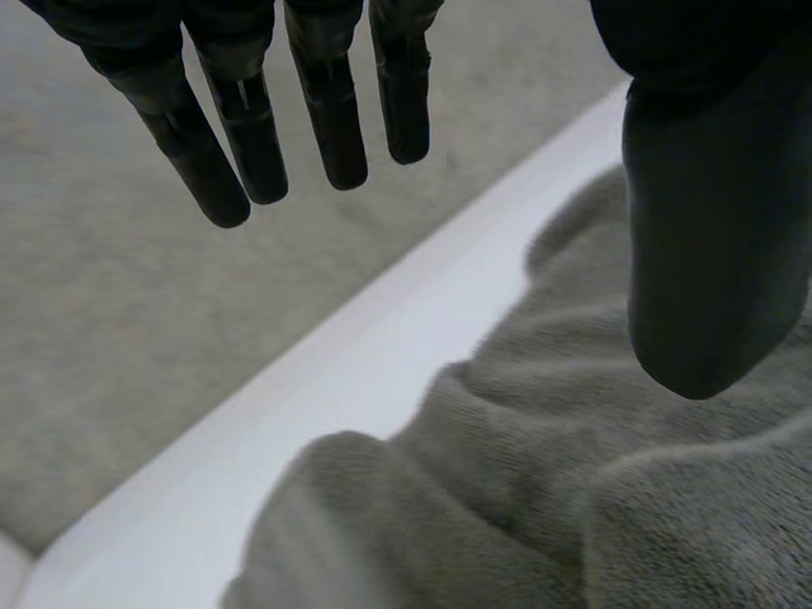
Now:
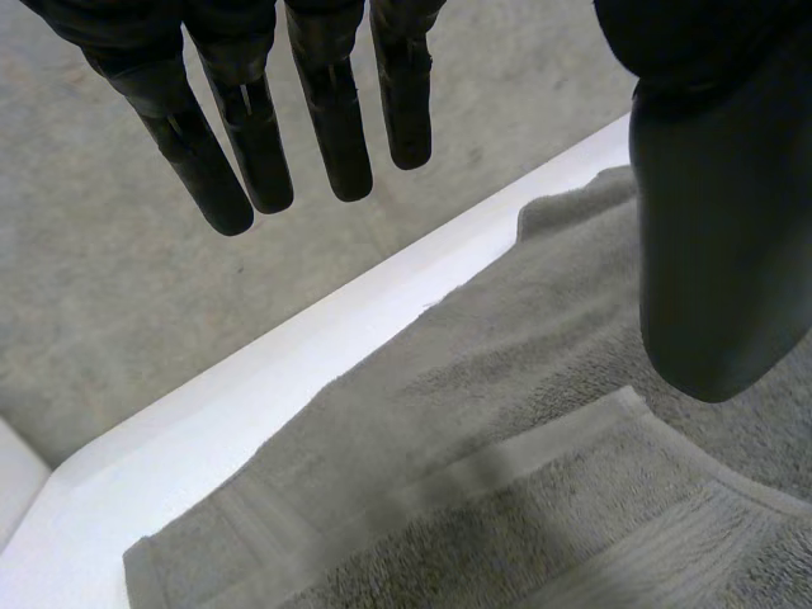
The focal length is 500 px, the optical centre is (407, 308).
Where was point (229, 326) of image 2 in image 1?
[213, 375]
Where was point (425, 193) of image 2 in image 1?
[404, 209]
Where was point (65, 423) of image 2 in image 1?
[46, 503]
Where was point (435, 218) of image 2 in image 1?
[418, 234]
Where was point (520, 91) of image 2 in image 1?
[490, 92]
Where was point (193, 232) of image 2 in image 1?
[164, 281]
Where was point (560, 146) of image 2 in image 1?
[536, 144]
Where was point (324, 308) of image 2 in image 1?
[312, 344]
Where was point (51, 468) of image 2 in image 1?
[34, 557]
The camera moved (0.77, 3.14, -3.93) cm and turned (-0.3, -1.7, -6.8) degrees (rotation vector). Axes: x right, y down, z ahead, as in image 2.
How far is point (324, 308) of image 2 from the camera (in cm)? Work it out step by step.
In image 1: (312, 344)
Lens distortion: small
With the camera's turn undone = (312, 344) rotated by (0.3, 1.7, 6.8) degrees = (324, 331)
Parallax in y = 331 - 308 = 23 px
Pixels from centre = 331 - 308 = 23 px
Depth = (focal length · move down - pixels from centre · move ahead) / parallax = (500 · 3.14 - 23 · (-3.93)) / 23 = (1570 - (-90.39)) / 23 = 1660.39 / 23 = 72.2 cm
